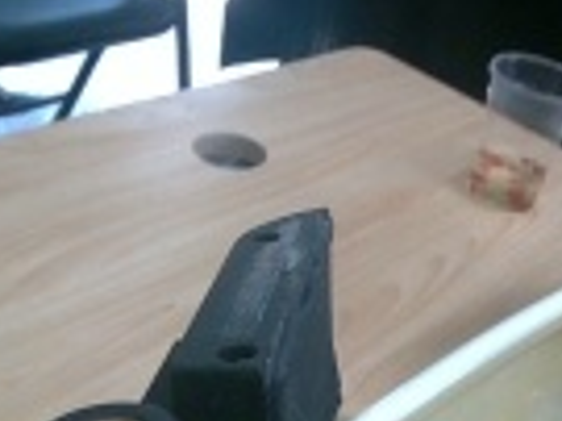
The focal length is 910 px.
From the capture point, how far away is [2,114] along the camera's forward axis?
1712 millimetres

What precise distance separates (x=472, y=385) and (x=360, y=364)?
21.7 centimetres

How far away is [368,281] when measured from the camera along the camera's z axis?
53.1 cm

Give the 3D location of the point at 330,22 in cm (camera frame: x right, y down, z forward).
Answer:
(9.8, -34.0, 167.6)

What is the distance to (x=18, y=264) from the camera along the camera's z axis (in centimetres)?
49.9

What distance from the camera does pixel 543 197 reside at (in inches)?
25.56

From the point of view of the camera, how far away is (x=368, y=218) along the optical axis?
1.925ft

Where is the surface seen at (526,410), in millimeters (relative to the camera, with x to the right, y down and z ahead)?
(80, 65, 283)

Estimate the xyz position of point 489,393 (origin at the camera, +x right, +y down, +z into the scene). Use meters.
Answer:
(0.063, 0.055, 0.262)

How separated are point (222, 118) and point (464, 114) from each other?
0.680 feet

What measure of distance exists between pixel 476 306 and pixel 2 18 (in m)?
0.82

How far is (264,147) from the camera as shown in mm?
645

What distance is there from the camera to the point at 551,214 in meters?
0.63

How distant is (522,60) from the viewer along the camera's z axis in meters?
0.63

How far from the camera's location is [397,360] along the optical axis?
0.47m
